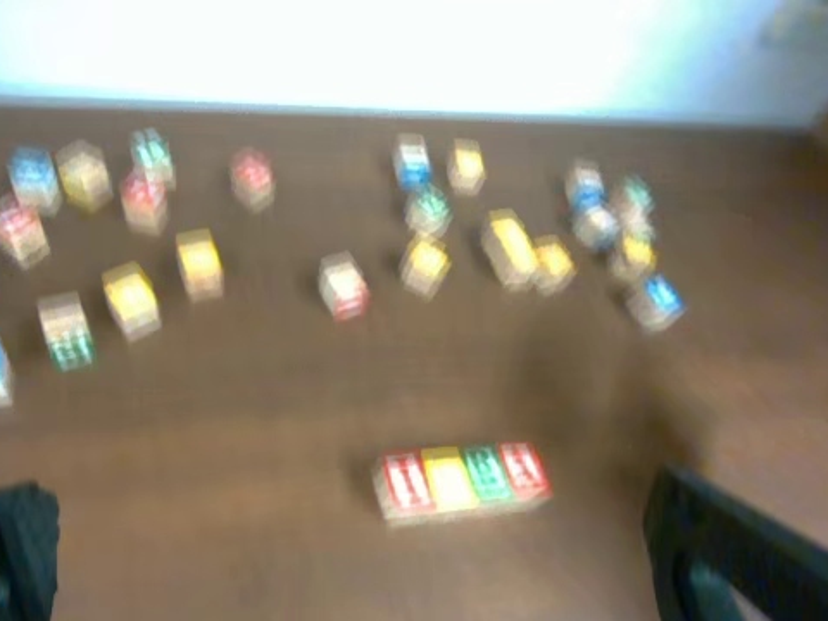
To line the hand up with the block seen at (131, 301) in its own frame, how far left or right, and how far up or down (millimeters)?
left by 162 millimetres and down by 116 millimetres

